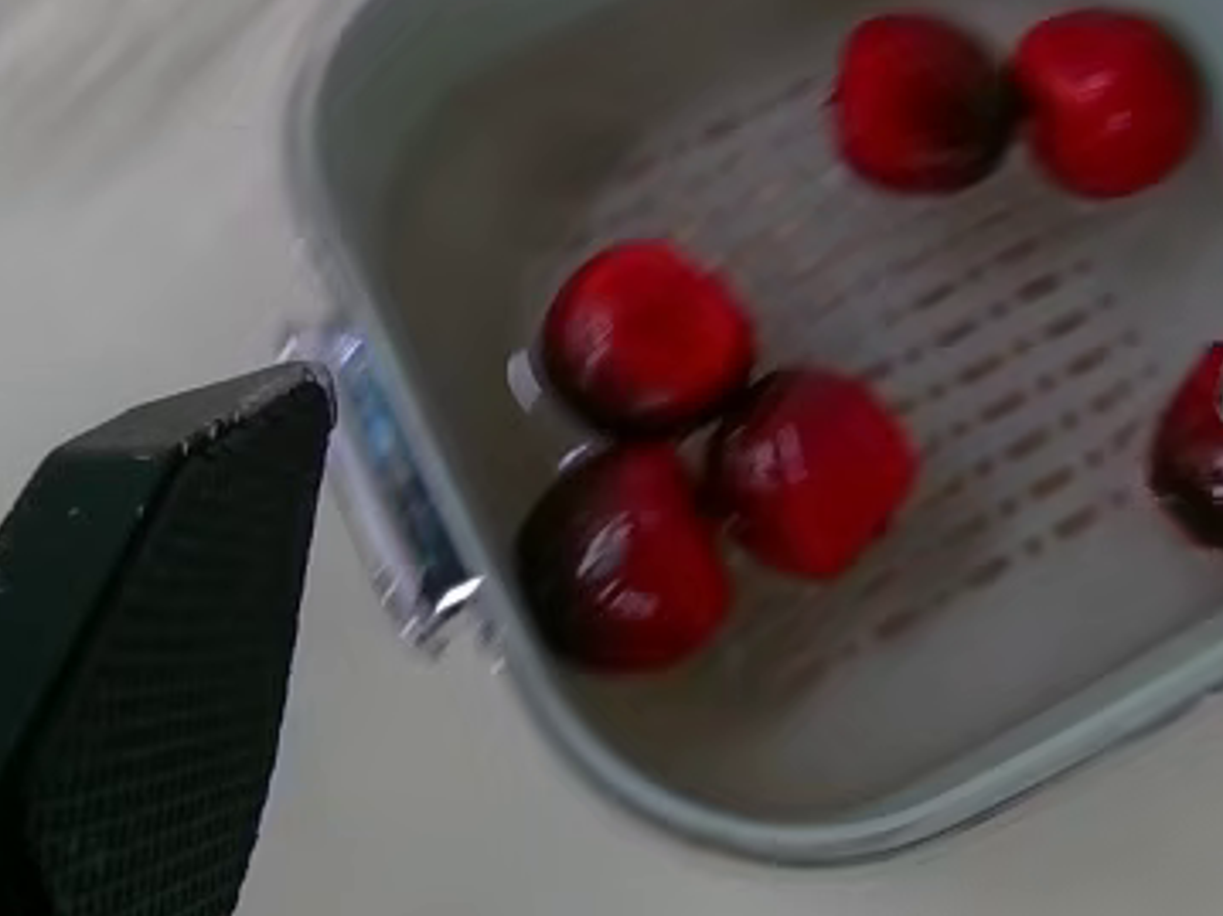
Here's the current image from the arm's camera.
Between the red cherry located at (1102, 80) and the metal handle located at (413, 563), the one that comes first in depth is the metal handle.
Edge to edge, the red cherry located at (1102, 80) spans three centimetres.
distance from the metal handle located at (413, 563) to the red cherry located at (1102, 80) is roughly thirteen centimetres
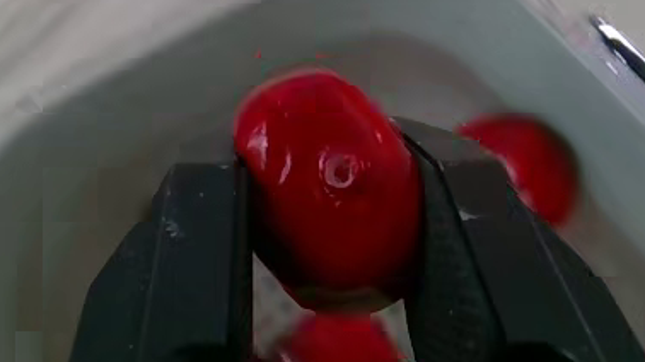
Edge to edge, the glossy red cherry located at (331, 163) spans two centimetres.
